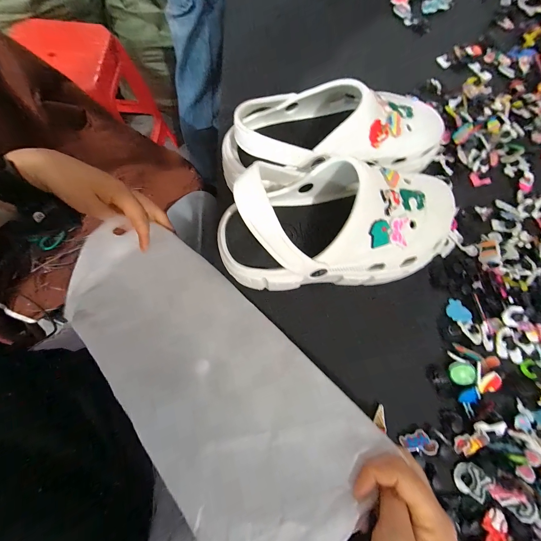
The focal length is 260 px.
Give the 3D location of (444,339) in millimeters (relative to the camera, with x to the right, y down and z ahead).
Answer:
(197, 78, 291)

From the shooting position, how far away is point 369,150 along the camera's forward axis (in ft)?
0.87

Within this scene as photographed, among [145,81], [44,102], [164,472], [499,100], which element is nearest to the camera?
[164,472]

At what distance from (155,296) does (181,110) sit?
0.78 metres

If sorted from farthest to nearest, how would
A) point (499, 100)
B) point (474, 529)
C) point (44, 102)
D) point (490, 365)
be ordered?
point (44, 102), point (499, 100), point (490, 365), point (474, 529)

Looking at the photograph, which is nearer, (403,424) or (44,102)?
(403,424)

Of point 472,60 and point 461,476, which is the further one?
point 472,60

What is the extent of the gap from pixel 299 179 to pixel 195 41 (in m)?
0.67

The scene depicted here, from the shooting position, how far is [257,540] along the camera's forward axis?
0.19 m

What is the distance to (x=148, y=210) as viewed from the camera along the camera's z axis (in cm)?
34.4

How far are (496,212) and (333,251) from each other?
276mm

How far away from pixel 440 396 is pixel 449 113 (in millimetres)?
391

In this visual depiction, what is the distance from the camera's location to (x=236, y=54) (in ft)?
2.10

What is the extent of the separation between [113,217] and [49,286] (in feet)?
1.40

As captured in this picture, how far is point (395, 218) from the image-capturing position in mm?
237

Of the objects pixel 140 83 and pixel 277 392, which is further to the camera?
pixel 140 83

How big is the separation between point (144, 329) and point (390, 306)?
28.3 cm

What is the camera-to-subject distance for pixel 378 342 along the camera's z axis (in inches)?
11.71

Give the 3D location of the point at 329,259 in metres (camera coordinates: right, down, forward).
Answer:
(0.052, -0.010, 0.227)

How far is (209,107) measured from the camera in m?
0.80

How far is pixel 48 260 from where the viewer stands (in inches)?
24.11

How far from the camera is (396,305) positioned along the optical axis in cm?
30.3

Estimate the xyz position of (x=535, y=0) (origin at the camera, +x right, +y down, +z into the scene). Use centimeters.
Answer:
(48.0, -48.9, 46.5)
